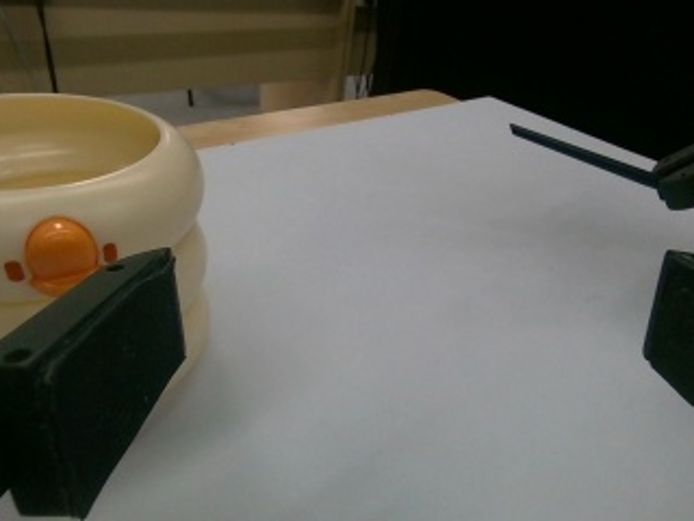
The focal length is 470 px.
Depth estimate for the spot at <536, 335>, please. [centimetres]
25.8 centimetres
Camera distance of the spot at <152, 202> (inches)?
5.8 inches
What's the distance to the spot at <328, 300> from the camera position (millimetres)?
260 millimetres
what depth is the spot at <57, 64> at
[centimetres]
133.5 centimetres
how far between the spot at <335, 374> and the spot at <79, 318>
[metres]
0.161 metres
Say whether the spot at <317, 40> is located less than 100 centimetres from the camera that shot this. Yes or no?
No
